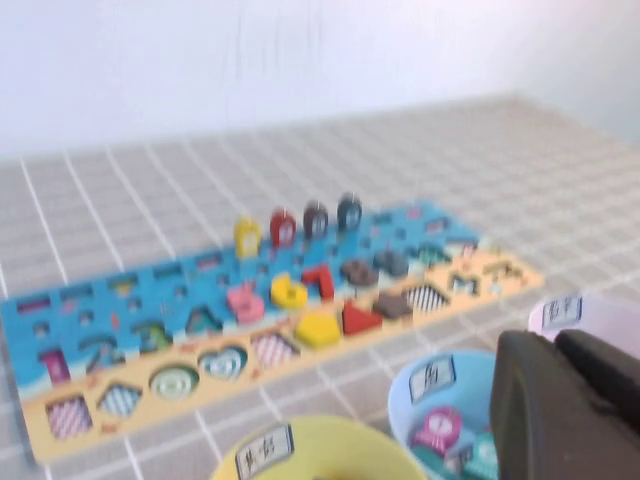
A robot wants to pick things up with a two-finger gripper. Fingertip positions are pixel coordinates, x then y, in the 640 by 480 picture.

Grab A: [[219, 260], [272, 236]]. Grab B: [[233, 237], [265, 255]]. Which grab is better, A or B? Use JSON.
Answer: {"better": "B", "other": "blocked"}

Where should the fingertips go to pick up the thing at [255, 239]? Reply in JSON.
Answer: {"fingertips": [[230, 238], [266, 254]]}

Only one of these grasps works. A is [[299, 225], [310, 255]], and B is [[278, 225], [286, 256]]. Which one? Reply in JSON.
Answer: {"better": "B", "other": "slips"}

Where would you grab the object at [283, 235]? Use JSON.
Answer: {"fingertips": [[262, 239], [302, 241]]}

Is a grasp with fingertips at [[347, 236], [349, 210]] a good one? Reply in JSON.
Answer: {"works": true}

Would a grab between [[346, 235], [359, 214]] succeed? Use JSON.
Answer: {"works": true}

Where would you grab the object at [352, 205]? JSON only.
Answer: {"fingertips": [[323, 216], [373, 231]]}

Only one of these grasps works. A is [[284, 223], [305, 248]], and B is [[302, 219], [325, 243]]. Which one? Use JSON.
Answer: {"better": "B", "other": "slips"}

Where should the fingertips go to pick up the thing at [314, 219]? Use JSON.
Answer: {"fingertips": [[291, 230], [339, 233]]}

